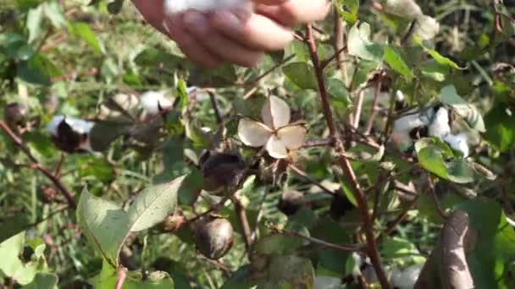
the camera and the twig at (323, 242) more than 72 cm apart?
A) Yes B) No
A) Yes
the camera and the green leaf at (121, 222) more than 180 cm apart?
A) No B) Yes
A) No
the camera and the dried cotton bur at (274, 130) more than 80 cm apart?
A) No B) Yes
B) Yes
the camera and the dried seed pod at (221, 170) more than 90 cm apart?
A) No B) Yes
B) Yes
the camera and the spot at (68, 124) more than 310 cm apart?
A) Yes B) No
B) No
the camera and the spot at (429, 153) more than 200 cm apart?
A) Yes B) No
B) No
